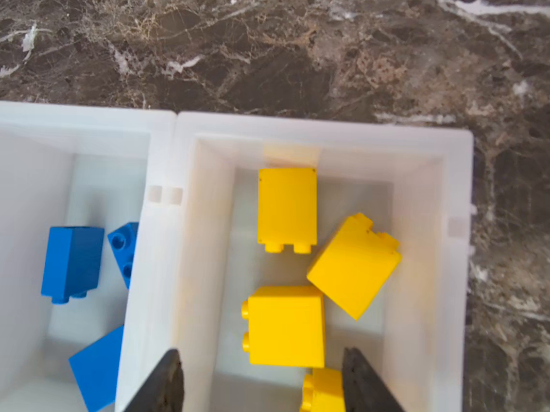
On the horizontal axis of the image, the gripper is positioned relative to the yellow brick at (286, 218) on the left.
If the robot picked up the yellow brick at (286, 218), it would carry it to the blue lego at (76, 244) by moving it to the left in the frame.
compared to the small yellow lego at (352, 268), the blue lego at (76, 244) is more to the left in this shot.
